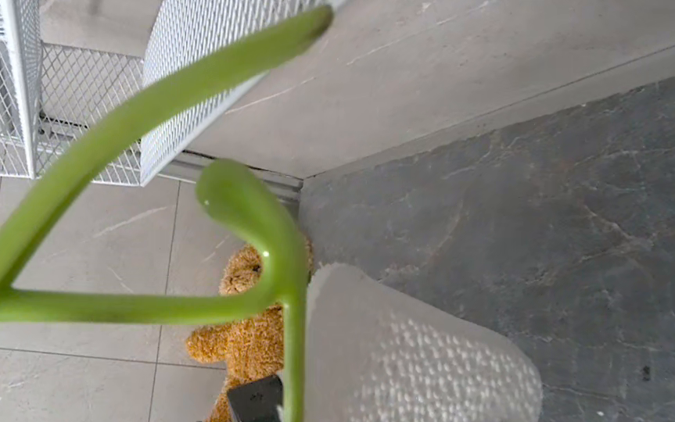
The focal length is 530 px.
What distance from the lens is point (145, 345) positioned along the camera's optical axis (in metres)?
0.730

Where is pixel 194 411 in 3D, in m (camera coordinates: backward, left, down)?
(-0.760, 0.222, 0.286)

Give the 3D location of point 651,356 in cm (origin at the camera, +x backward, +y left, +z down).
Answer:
(-35.1, -18.3, 8.3)

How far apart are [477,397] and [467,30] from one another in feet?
0.773

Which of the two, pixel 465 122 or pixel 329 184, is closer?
pixel 465 122

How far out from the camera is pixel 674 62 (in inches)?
14.77

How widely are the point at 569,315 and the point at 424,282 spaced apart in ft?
0.511

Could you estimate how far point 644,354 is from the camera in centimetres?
35.4

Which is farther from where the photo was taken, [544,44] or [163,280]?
[163,280]

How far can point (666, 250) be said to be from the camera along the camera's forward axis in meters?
0.356

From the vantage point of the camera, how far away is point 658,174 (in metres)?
0.370

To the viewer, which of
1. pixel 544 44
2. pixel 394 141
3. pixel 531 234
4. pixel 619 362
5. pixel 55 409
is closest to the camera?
pixel 619 362

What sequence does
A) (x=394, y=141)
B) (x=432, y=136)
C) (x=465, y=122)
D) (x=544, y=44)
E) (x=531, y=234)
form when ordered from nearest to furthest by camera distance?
1. (x=544, y=44)
2. (x=531, y=234)
3. (x=465, y=122)
4. (x=432, y=136)
5. (x=394, y=141)

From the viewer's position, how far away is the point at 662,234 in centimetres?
36.0

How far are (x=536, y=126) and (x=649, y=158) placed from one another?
93 mm

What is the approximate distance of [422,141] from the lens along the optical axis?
1.877ft

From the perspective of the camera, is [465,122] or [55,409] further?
[55,409]

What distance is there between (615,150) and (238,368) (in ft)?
1.591

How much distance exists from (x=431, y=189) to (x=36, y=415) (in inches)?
23.02

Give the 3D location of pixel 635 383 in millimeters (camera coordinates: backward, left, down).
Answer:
(-355, -177, 100)

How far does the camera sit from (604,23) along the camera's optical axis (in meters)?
0.369

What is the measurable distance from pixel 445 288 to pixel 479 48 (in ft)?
0.655

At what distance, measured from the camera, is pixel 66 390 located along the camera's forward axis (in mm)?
672
